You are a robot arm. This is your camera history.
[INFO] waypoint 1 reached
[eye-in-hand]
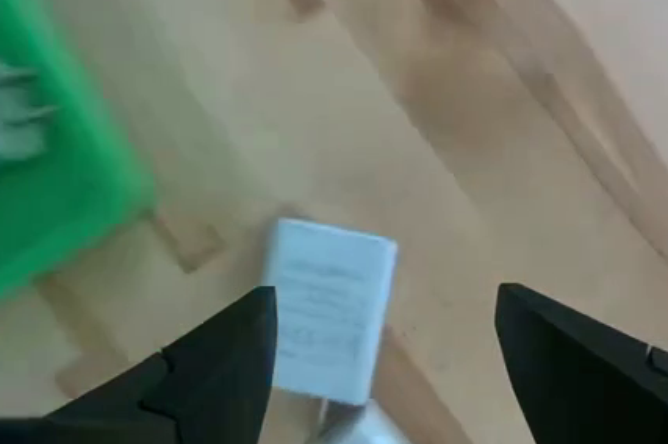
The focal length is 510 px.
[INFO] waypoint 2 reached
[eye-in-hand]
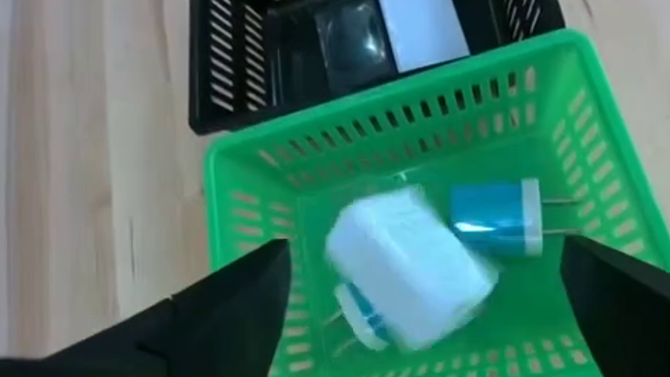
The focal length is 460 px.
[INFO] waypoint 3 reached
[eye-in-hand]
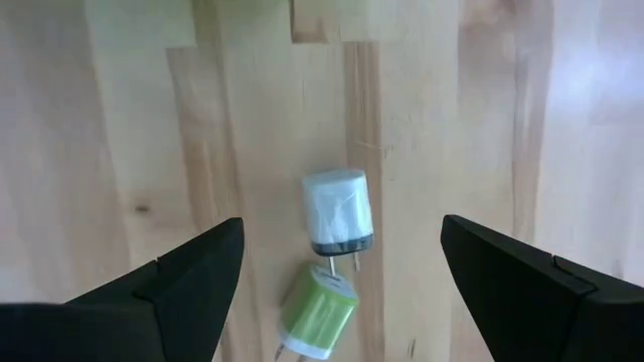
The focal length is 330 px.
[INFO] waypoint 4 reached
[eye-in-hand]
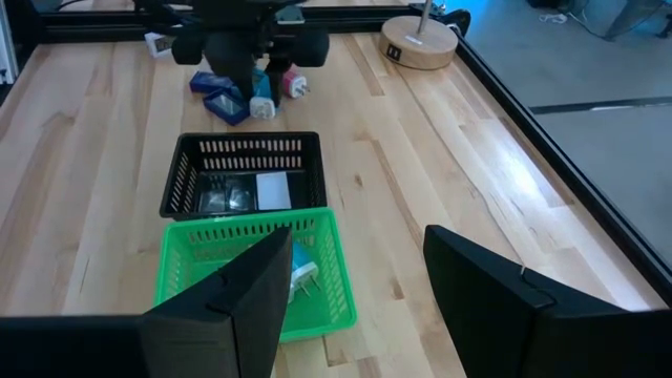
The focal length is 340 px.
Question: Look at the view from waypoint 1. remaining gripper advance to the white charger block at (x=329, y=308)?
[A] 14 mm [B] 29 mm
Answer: B

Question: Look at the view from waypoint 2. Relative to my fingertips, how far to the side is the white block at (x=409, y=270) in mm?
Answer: Left: 5 mm

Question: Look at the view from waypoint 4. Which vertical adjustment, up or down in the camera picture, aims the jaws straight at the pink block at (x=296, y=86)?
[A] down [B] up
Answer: B

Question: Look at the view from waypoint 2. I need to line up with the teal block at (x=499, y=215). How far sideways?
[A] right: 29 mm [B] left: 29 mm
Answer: A

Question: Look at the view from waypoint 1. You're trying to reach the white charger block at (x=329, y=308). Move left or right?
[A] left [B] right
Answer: A

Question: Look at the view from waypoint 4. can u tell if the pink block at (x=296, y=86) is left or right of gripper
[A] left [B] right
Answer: A

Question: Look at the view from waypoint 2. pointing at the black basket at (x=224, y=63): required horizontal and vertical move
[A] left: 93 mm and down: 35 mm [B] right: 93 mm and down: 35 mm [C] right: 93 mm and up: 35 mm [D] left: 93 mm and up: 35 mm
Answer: D

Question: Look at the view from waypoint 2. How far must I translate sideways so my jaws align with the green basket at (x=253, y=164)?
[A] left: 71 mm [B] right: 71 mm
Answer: A

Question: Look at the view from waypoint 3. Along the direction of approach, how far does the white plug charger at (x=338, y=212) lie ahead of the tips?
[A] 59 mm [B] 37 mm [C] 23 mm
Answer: B

